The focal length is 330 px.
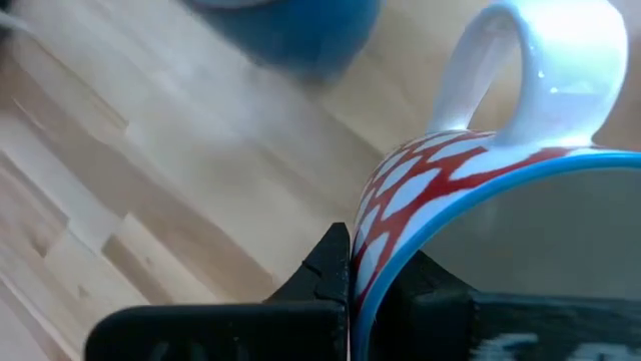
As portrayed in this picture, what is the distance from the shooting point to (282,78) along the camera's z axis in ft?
0.81

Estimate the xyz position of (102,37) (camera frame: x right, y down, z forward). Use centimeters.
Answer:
(-19.4, -12.4, 27.9)

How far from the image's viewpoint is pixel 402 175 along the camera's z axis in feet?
0.31

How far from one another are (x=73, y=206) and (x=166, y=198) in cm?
9.2

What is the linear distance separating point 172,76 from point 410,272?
264 mm

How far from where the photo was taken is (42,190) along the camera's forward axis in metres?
0.29

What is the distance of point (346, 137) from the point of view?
0.779 feet

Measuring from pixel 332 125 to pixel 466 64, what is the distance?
0.455ft

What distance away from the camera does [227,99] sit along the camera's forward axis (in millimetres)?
256

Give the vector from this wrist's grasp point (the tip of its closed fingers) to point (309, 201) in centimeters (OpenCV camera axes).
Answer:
(-2.3, -0.4, 13.2)

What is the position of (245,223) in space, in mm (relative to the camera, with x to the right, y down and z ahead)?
(-62, 32, 249)

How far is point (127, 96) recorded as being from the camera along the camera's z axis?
0.27 m

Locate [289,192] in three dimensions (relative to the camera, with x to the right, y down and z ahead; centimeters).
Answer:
(-2.7, 0.8, 24.4)

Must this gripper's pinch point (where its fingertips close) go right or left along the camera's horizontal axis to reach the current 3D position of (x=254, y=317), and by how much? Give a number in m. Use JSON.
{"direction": "left", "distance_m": 0.018}

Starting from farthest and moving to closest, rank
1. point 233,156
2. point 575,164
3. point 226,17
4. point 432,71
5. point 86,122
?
point 86,122 > point 233,156 > point 432,71 > point 226,17 > point 575,164

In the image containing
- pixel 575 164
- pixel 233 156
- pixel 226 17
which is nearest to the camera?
pixel 575 164

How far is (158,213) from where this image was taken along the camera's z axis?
264 mm

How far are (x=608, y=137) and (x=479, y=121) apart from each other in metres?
0.06

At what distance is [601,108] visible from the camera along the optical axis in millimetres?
75

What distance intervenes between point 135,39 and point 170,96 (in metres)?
0.06

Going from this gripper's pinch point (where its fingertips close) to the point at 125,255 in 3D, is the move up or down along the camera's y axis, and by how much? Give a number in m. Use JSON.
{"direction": "down", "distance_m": 0.043}

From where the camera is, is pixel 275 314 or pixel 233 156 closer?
pixel 275 314

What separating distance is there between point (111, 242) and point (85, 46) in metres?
0.17

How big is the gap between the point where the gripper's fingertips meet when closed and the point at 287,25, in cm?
7.8

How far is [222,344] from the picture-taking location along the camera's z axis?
1.41 inches

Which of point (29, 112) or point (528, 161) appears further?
point (29, 112)
